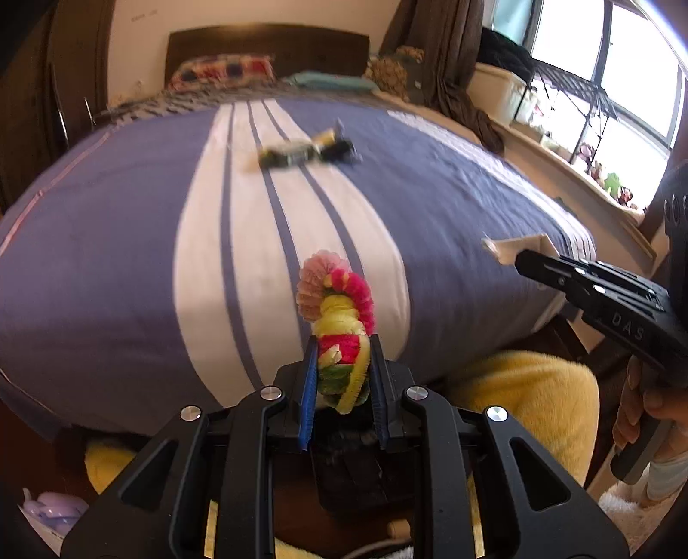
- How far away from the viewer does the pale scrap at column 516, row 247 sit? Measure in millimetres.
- 154 mm
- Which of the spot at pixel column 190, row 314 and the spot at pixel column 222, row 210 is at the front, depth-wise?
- the spot at pixel column 190, row 314
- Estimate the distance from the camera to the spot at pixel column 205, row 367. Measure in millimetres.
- 193 mm
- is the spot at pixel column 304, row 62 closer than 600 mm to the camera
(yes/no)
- no
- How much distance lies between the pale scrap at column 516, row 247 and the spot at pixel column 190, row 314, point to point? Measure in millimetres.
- 245 mm
